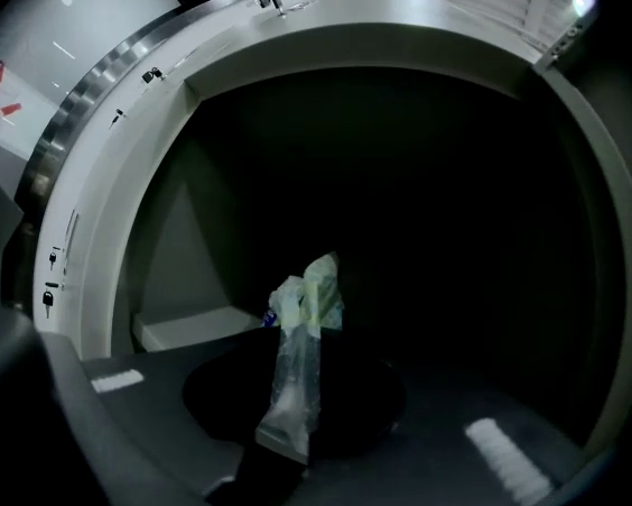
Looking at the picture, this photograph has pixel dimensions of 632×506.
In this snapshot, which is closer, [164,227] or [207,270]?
[164,227]

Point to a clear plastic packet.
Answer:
[296, 365]

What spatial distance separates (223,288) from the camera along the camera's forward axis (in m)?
0.216

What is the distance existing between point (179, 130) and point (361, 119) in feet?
0.478

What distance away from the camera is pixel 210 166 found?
14.4cm

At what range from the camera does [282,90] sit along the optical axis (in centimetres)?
9.0

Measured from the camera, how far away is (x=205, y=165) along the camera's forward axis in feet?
0.457

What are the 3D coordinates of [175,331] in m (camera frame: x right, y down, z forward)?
(-0.135, 0.078, 0.126)

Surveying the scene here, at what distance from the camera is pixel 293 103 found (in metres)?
0.101

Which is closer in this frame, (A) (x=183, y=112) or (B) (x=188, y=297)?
(A) (x=183, y=112)

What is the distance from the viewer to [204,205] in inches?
6.15

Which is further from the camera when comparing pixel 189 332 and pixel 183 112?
pixel 189 332

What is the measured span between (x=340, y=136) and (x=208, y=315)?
0.248 m

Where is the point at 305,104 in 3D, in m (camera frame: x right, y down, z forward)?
(-0.006, -0.110, 0.101)

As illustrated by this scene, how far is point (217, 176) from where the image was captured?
0.517ft

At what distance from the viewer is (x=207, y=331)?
15.7 cm

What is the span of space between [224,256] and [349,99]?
0.214m

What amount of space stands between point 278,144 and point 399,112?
0.375ft
